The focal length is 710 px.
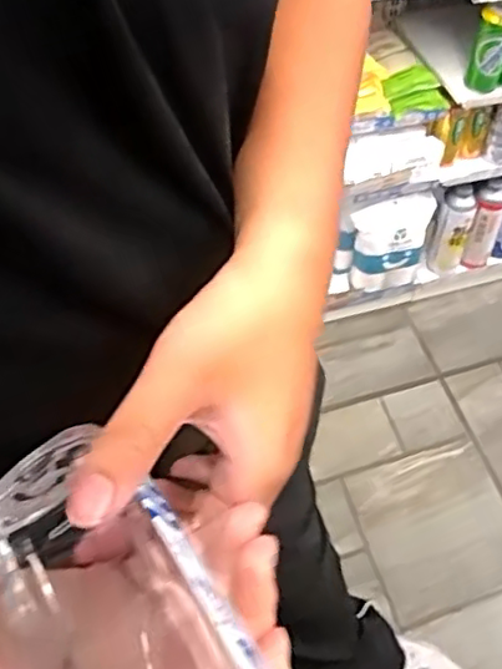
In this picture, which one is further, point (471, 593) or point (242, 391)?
point (471, 593)

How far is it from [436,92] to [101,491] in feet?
3.988

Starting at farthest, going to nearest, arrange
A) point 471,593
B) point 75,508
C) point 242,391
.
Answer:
point 471,593
point 242,391
point 75,508

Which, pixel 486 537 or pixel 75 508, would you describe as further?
pixel 486 537

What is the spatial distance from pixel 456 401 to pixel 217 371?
4.506 feet

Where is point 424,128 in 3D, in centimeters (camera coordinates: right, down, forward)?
(34.9, -41.4, 136.9)

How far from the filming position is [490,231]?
62.56 inches

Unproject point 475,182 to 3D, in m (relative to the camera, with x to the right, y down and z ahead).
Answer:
(0.492, -0.331, 1.491)

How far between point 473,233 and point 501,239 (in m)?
0.084

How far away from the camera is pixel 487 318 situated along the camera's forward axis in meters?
1.704

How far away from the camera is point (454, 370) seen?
161.7 centimetres

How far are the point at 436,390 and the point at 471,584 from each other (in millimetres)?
399

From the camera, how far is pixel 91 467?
26.2 centimetres

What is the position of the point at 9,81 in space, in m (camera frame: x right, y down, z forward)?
(-0.075, -0.079, 0.222)

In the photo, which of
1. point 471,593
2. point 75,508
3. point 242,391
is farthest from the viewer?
point 471,593

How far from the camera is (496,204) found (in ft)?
5.028

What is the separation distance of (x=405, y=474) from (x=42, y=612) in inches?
50.14

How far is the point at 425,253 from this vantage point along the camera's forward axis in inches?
63.58

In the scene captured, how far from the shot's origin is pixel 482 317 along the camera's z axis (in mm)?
1704

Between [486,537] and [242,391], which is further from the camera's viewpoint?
[486,537]

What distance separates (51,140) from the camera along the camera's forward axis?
25.0 centimetres

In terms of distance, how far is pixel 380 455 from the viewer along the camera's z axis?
1511 mm

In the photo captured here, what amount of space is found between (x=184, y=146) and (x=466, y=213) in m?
1.366
